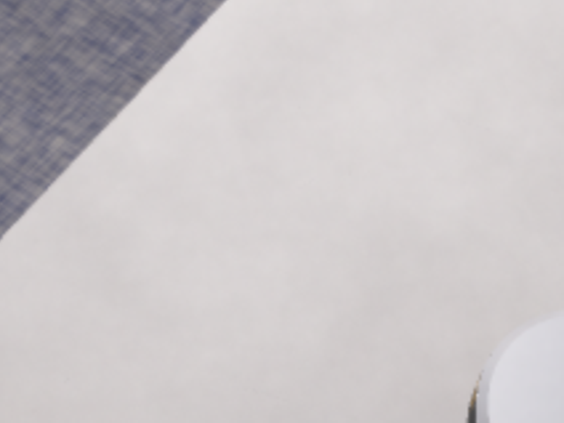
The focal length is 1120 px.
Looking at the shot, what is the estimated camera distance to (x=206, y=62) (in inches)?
20.66

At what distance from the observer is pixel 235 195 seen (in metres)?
0.49

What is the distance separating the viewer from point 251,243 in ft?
1.58

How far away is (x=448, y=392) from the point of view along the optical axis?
45.0 centimetres

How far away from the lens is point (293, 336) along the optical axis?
1.520 ft

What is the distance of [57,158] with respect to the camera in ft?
4.95
